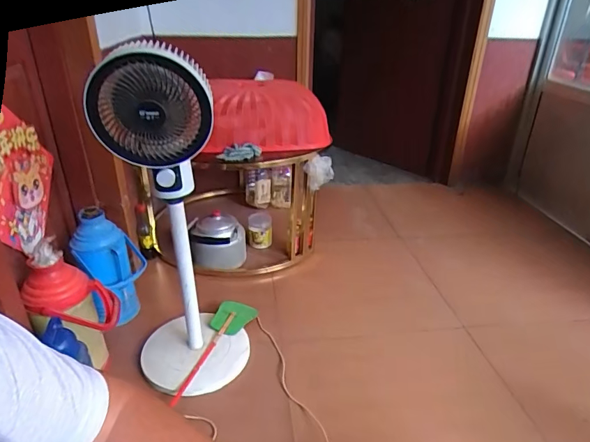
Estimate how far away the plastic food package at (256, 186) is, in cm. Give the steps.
Endpoints: (258, 168), (258, 208)
Actual size ≈ 18.5 cm
Size in pixels = 208 − 168 = 40 px
Focal length ≈ 410 px
Distance from the camera = focal length × actual size ÷ size in pixels = 410 × 18.5 ÷ 40 = 189.6 cm
